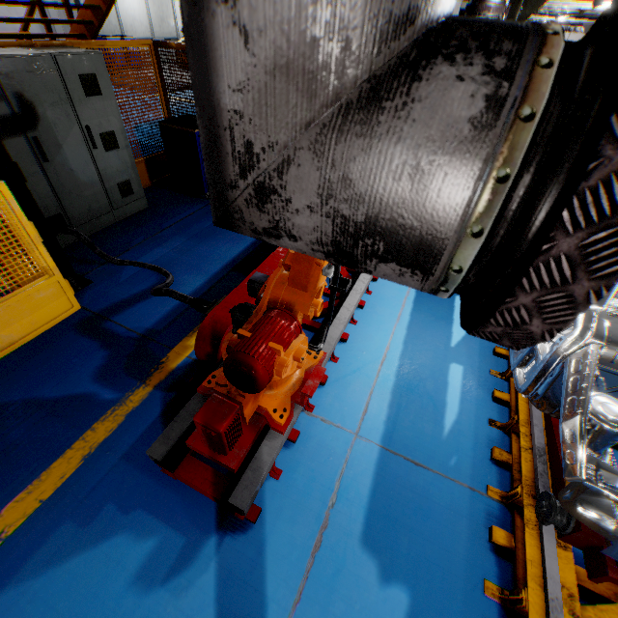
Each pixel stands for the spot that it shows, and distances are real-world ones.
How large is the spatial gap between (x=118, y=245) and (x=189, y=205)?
64.4 inches

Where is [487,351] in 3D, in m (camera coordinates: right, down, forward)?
(2.10, 0.49, 3.64)

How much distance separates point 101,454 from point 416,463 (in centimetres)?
262

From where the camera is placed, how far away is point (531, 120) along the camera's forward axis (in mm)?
412

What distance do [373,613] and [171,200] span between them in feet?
21.0

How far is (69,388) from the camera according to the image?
9.61ft

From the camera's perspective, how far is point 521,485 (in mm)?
2369

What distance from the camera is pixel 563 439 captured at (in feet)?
6.07

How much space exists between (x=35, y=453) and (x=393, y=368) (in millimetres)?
3289

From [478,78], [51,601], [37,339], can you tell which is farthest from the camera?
[37,339]

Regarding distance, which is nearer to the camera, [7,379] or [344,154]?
[344,154]

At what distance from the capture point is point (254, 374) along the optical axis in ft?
5.84

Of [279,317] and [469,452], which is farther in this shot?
[469,452]

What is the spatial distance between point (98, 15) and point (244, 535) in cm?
824

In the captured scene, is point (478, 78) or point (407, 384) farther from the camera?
point (407, 384)

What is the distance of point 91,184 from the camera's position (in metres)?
4.59

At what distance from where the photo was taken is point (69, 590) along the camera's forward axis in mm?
1933

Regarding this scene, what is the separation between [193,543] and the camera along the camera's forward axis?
2145 millimetres

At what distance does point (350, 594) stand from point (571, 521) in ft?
4.97

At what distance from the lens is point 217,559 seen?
6.86ft

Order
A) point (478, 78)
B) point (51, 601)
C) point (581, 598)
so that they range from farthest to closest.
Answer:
point (581, 598) > point (51, 601) > point (478, 78)

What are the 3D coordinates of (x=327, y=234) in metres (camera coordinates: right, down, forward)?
(0.04, -0.15, 0.60)

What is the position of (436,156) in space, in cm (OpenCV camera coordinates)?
(19, -22, 45)
